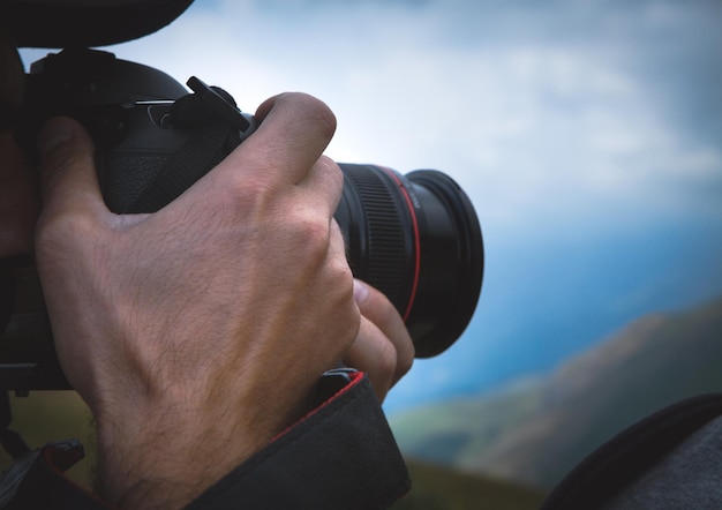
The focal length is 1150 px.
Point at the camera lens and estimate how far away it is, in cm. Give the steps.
Location: (415, 247)
Endpoints: (371, 166), (459, 335)
Span in pixels = √((459 - 371)² + (335 - 166)²) = 191 px
Real span ≈ 8.3 cm
Depth = focal length · real span / span in pixels = 1150 · 8.3 / 191 = 50.0 cm
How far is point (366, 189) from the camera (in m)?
0.491
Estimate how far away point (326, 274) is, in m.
0.365
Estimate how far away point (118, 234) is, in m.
0.342
